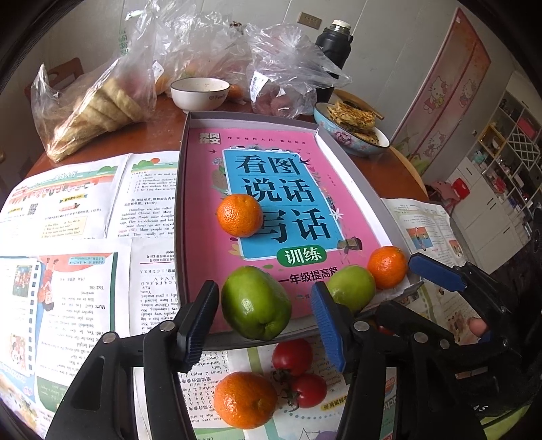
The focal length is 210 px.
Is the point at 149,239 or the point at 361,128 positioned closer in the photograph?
the point at 149,239

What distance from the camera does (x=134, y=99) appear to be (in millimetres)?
242

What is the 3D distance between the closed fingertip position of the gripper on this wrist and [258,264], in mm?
46

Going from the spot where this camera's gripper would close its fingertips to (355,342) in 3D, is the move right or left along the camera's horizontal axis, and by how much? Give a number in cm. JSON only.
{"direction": "right", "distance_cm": 3.5}

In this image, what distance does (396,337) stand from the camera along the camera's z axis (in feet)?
0.219

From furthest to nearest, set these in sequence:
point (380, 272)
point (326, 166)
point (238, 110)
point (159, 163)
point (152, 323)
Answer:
point (238, 110)
point (326, 166)
point (159, 163)
point (380, 272)
point (152, 323)

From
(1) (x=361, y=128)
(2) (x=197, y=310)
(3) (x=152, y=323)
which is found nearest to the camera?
(2) (x=197, y=310)

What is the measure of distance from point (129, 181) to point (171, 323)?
0.205 m

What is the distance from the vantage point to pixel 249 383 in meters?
0.101

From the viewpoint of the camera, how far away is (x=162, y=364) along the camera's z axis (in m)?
0.053

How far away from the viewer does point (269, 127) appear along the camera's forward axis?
0.314 metres

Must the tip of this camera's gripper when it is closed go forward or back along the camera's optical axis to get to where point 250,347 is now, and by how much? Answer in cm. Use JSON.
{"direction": "back", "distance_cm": 1.9}

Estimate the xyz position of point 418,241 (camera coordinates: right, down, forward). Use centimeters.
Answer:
(24.8, 1.7, 27.7)

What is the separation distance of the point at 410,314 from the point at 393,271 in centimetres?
8.1

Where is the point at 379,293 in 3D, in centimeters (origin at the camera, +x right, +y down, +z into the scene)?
(11.4, 6.3, 18.2)

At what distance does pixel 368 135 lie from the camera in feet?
1.259

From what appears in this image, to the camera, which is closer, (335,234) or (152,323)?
(152,323)

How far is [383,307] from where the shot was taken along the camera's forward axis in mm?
104

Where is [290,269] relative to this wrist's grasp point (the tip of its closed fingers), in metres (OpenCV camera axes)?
(0.021, -0.001, 0.050)

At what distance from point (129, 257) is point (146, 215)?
0.163 feet

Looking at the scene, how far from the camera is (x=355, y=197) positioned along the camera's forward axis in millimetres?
268

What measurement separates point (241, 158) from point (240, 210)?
0.122 meters

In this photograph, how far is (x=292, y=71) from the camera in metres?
0.303

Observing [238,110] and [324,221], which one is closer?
[324,221]

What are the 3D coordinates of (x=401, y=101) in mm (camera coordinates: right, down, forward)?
(994, -960, 1082)

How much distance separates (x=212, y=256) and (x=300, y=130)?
27.4 cm

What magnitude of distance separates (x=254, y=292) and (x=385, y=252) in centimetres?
13.8
